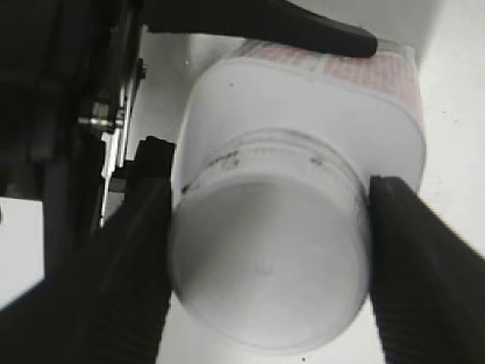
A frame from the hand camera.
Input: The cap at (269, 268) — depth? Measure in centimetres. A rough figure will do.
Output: Roughly 11 cm from the viewpoint.
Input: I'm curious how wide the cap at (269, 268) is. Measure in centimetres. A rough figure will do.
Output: That'd be about 4 cm.
